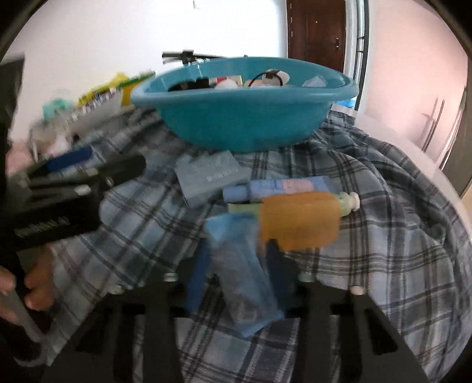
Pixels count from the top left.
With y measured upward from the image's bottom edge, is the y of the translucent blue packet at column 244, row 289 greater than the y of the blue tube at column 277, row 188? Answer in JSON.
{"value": "no"}
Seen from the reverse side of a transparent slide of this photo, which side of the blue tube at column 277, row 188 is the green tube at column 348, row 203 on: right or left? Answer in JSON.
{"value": "left"}
